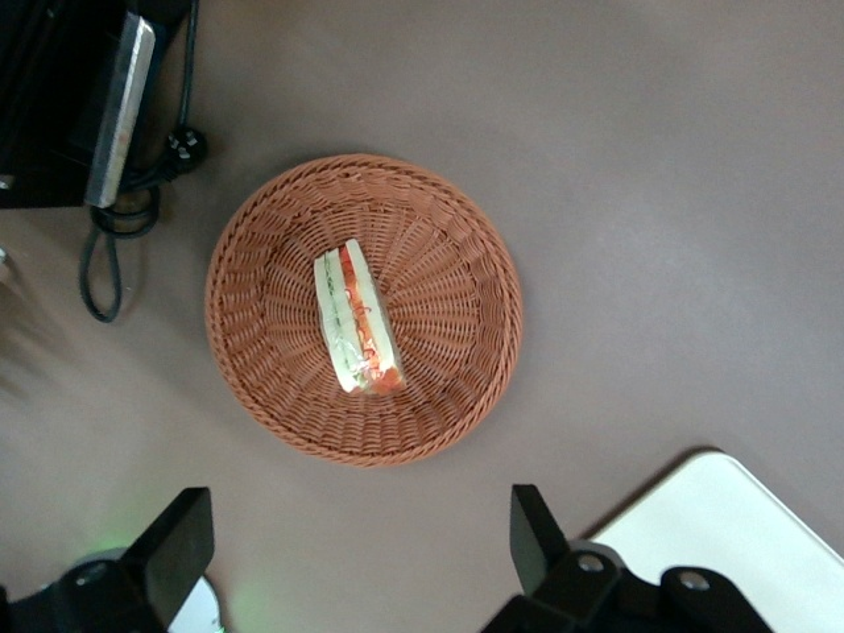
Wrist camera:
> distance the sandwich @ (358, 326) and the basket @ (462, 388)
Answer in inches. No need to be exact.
5 inches
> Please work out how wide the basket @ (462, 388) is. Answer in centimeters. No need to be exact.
29 centimeters
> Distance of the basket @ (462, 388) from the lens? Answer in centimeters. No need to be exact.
51 centimeters
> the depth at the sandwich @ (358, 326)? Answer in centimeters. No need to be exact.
42 centimeters
